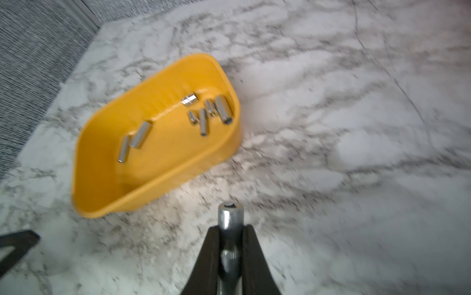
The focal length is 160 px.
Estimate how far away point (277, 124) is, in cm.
24.0
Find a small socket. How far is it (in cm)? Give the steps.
Pixel: (208, 103)
Edge pixels: (207, 99), (213, 116)
Size in pixels = √((213 - 207)² + (116 - 99)²) = 18 px
True size ≈ 2.8 cm
Distance from the camera = focal length · true size / size in pixels = 160 · 2.8 / 18 = 24.9 cm
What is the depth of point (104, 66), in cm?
45.5
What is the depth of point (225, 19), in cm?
37.5
